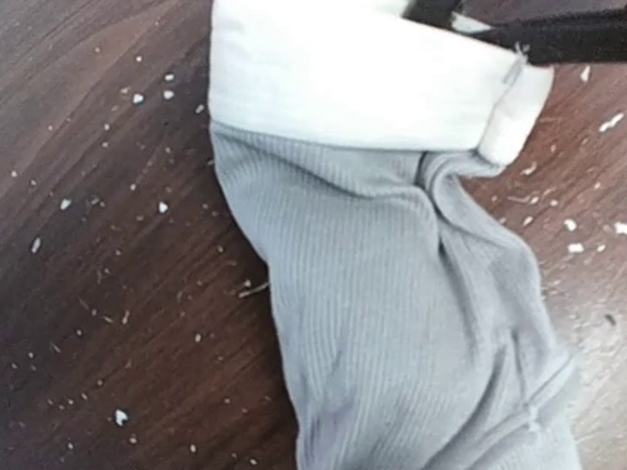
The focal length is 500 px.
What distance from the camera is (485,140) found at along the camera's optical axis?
0.131m

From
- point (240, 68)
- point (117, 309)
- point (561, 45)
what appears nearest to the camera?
point (561, 45)

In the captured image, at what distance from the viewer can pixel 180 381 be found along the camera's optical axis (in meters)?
0.154

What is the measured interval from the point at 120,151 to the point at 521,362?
15.2 cm

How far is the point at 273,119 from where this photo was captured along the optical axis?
0.428 ft

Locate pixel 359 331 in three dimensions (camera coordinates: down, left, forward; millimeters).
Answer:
(25, -12, 129)

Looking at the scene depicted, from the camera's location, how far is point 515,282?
141 millimetres

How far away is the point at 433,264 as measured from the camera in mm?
138

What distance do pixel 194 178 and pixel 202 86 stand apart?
3.5cm

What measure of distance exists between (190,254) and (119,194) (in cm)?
3.5

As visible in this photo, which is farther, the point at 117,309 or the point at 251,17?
the point at 117,309

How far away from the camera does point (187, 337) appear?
0.513ft

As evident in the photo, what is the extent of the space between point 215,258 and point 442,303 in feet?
0.242

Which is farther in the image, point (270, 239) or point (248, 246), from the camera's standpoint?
point (248, 246)

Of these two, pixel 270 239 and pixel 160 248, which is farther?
pixel 160 248

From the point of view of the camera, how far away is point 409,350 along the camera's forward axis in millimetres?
128

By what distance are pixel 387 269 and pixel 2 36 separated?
7.89 inches

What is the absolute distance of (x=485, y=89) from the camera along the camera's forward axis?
0.397 ft

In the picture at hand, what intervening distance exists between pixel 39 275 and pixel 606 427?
0.209 m

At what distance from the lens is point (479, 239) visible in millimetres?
144

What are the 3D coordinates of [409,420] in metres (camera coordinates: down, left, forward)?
(0.049, -0.026, 0.124)

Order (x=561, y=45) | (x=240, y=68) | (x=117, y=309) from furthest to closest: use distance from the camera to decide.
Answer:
1. (x=117, y=309)
2. (x=240, y=68)
3. (x=561, y=45)

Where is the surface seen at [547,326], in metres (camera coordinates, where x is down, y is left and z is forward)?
(0.027, -0.071, 0.138)
